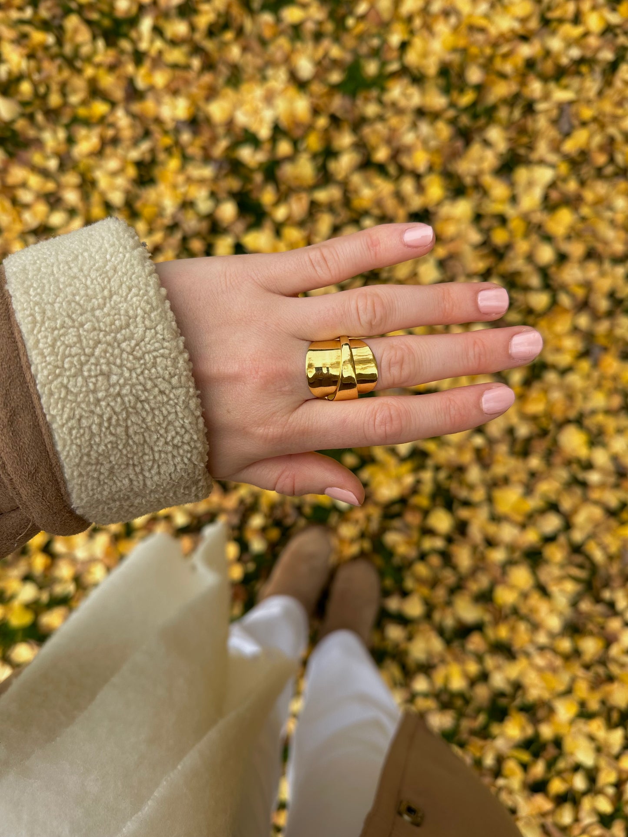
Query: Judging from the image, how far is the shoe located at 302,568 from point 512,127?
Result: 81.5 cm
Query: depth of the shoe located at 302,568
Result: 112.3 cm
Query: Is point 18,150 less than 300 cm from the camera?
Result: yep
